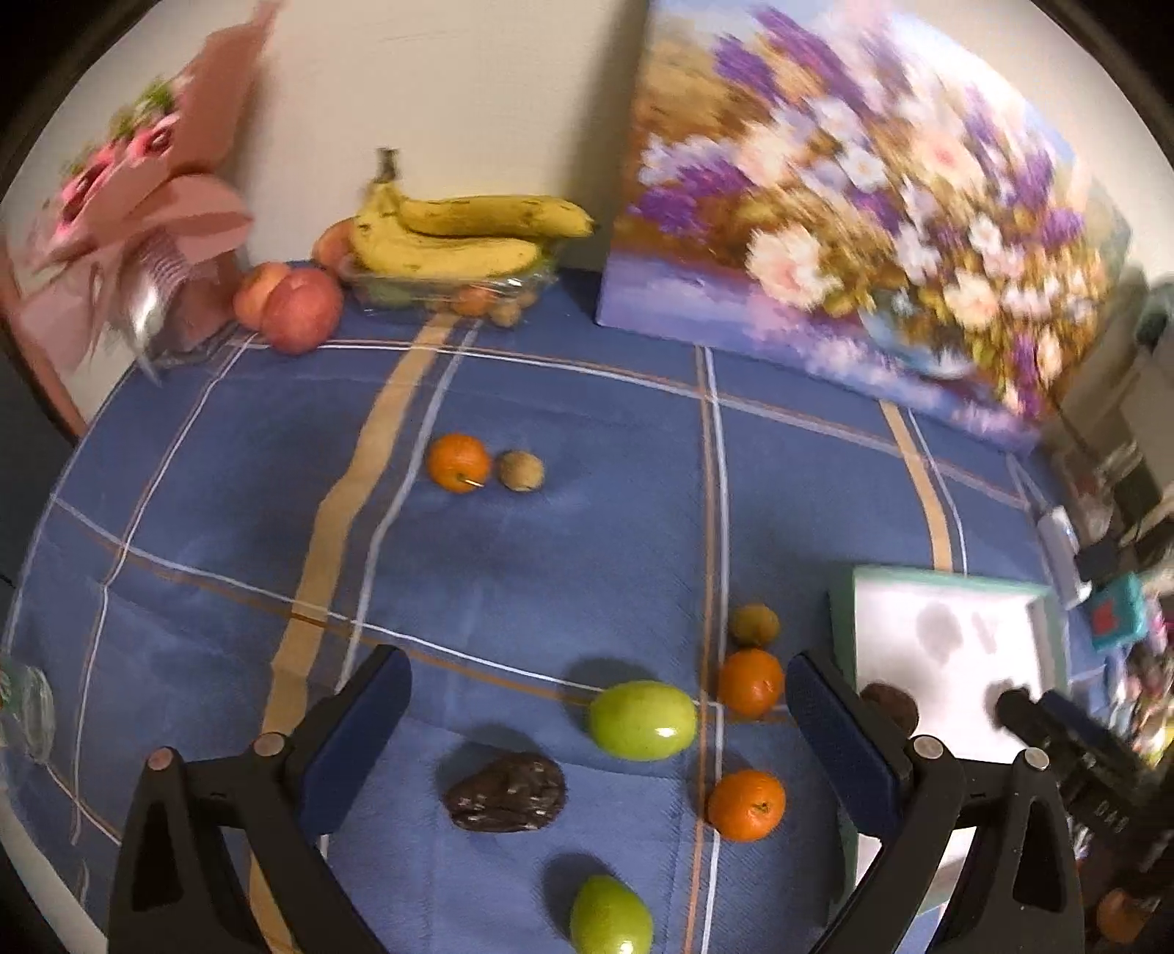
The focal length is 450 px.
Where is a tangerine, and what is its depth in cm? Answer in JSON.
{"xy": [458, 459], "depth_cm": 24.6}
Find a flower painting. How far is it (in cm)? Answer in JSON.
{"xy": [845, 203], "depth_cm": 25.5}
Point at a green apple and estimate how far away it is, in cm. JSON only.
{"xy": [642, 720], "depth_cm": 18.4}
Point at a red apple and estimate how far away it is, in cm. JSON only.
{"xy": [303, 310], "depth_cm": 28.1}
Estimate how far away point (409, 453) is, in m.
0.273
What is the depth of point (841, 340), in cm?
34.6
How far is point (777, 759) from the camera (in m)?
0.207
